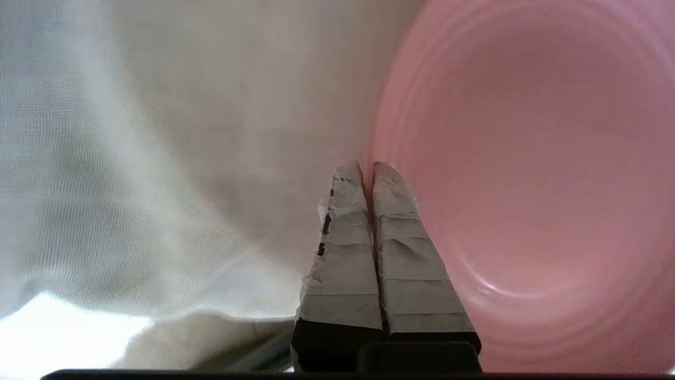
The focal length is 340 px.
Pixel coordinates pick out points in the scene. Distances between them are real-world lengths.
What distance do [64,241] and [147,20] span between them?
0.238 ft

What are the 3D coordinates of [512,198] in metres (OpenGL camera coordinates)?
(0.087, -0.002, -0.171)

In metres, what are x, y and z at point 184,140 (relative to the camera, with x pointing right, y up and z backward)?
(-0.050, 0.018, -0.112)

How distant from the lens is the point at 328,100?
0.137 m

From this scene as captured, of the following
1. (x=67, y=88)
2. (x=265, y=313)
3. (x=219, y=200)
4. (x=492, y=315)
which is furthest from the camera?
(x=492, y=315)

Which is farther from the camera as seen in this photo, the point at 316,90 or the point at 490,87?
the point at 490,87

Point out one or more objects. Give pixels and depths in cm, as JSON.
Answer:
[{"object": "plate", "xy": [527, 185], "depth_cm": 17.1}]

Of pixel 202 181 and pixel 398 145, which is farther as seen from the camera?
pixel 398 145

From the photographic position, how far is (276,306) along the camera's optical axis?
0.139 meters

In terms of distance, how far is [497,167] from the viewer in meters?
0.167

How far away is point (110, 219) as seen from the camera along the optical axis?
0.359 feet

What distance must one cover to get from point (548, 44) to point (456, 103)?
4.7 cm

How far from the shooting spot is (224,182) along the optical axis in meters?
0.122

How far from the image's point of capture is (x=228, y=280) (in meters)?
0.128

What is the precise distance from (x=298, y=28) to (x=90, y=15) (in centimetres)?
6.3

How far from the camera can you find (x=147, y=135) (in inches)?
4.16

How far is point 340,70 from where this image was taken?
0.448 ft

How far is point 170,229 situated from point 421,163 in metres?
0.106
